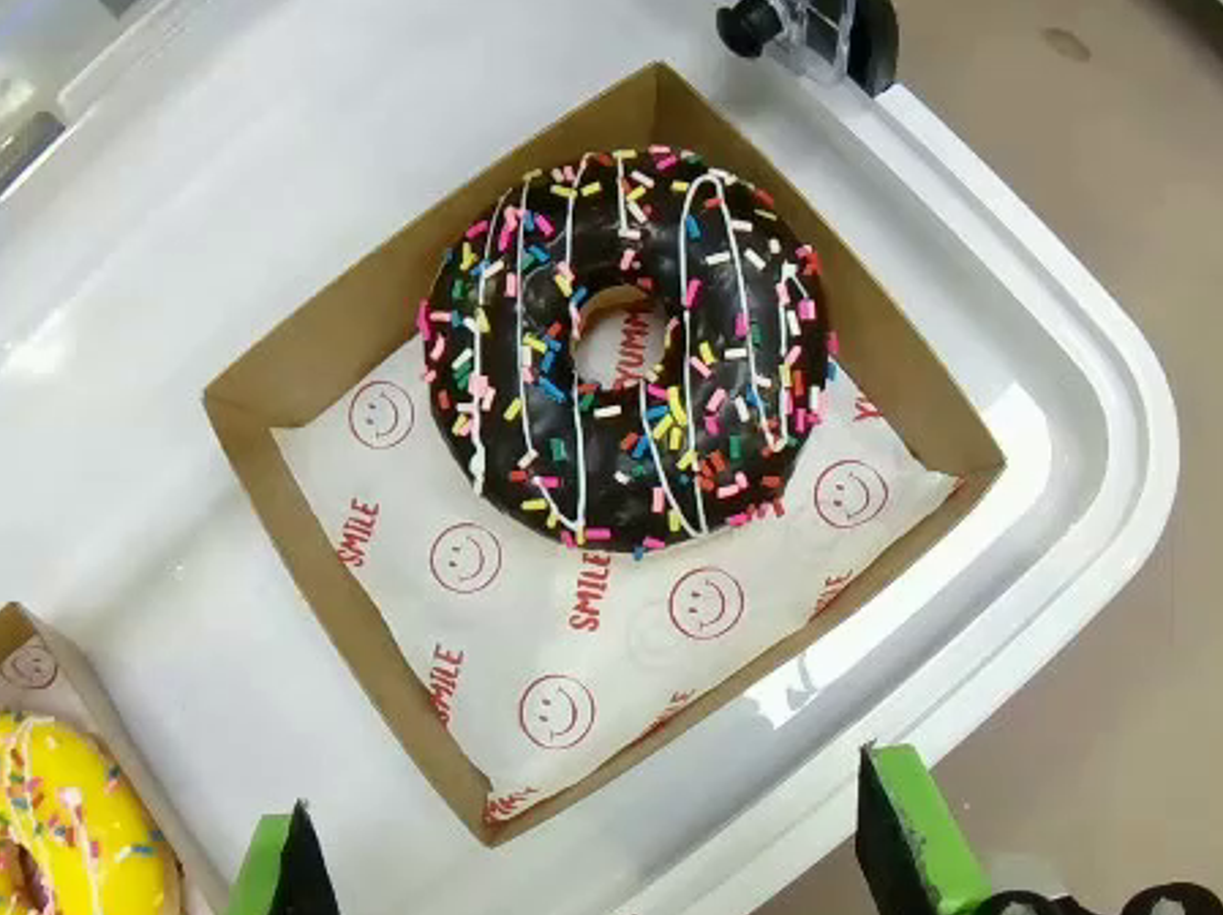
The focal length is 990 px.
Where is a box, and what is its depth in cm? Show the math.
Location: (358, 319)
Endpoints: (329, 636), (853, 258)
Span in the image = √((853 - 329)² + (636 - 258)²) = 646 px
Physical span ≈ 15.0 cm
Distance = focal length × physical span / span in the image = 990 × 15.0 / 646 = 23.0 cm
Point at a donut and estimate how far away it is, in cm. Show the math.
Location: (660, 458)
Endpoints: (430, 389), (826, 313)
Span in the image = √((826 - 430)² + (389 - 313)²) = 403 px
Physical span ≈ 8.9 cm
Distance = focal length × physical span / span in the image = 990 × 8.9 / 403 = 21.9 cm
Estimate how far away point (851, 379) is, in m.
0.236
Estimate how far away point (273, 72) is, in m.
0.278
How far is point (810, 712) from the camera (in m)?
0.222
